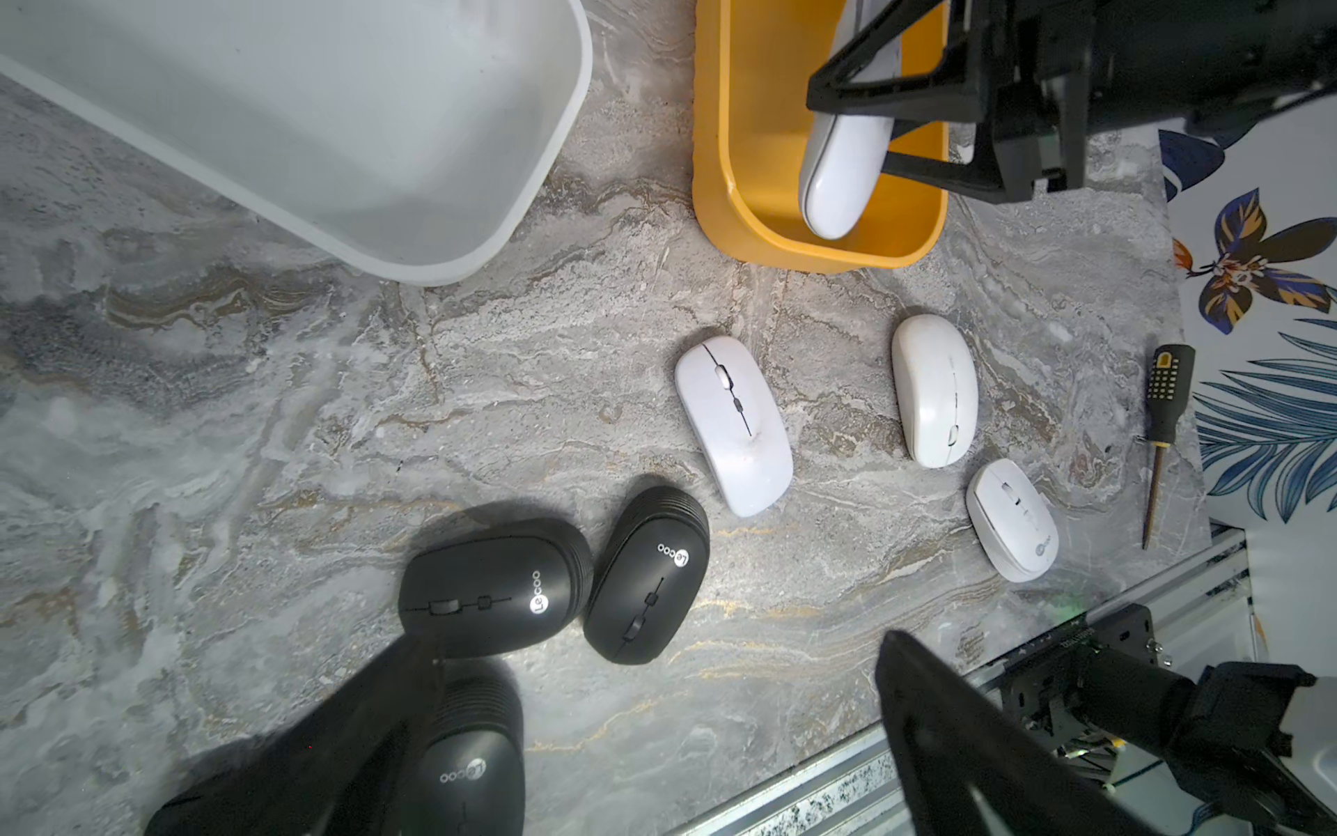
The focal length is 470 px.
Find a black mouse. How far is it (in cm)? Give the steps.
Pixel: (652, 567)
Edge pixels: (604, 558), (695, 596)
Size in pixels = sqrt((695 - 604)**2 + (596 - 558)**2) = 99 px
Actual size ~ 5.8 cm
Depth = focal length * actual size / size in pixels = 470 * 5.8 / 99 = 27.5 cm
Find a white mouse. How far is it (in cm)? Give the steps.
Pixel: (731, 407)
Edge pixels: (702, 343), (773, 502)
Size in pixels = sqrt((773 - 702)**2 + (502 - 343)**2) = 174 px
Actual size ~ 10.7 cm
Depth = focal length * actual size / size in pixels = 470 * 10.7 / 174 = 28.9 cm
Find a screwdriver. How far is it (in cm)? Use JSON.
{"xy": [1172, 361], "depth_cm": 45.8}
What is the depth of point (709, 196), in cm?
27.1
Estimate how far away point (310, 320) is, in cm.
23.6
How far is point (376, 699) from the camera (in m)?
0.08
